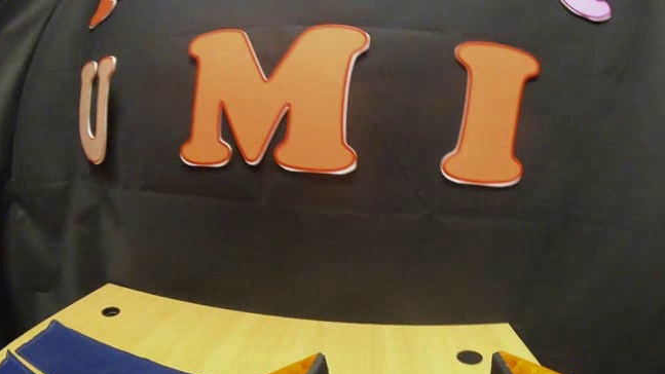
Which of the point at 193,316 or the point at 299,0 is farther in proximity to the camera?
the point at 193,316

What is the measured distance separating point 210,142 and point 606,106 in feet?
2.585

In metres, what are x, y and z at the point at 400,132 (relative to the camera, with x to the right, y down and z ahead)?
(0.114, -0.109, 0.554)

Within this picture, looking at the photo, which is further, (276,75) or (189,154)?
(189,154)

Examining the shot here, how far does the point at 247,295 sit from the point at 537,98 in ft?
2.518

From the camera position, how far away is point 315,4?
52.8 centimetres

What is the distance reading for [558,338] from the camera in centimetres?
55.8

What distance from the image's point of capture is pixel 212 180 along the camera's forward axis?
2.087 ft

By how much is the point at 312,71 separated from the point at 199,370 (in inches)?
25.16

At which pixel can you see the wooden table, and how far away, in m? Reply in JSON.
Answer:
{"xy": [279, 344], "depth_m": 0.603}

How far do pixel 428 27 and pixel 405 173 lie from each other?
1.003 feet

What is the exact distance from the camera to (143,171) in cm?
66.3

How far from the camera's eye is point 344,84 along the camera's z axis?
547 millimetres

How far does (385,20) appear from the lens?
514 millimetres

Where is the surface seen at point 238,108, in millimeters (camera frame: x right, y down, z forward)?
(-179, -166, 587)

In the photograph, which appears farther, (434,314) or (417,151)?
(434,314)

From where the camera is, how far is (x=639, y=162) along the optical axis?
46.9 centimetres

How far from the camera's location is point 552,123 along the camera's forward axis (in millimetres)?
500
